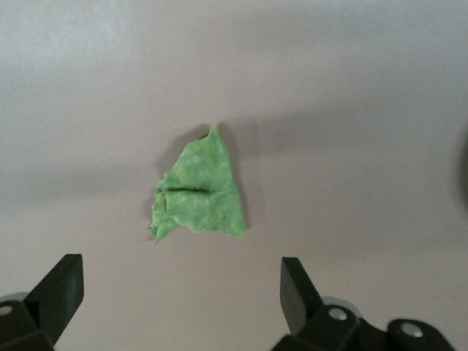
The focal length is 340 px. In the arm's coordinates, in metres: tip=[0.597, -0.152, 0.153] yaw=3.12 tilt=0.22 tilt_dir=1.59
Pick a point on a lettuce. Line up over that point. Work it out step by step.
Lettuce: pixel (199, 190)
Spot straight below the gripper: (189, 171)
Offset right in the image ≈ 0.007 m
Offset up in the image ≈ -0.022 m
Image right, in the arm's axes = (cos(yaw), sin(yaw)) = (cos(3.12), sin(3.12)) = (-1.000, 0.022)
Image up, in the arm's axes = (-sin(yaw), cos(yaw)) = (-0.022, -1.000)
Move = offset right × image right + offset up × image up = 0.007 × (-1.000, 0.022) + (-0.022) × (-0.022, -1.000) = (-0.007, 0.022) m
New position = tip + move = (0.597, -0.152) + (-0.007, 0.022) = (0.590, -0.130) m
Length of the move = √((-0.007)² + 0.022²) = 0.023 m
Lined up to begin with (within 0.02 m)? 0.023 ≥ 0.02, so no
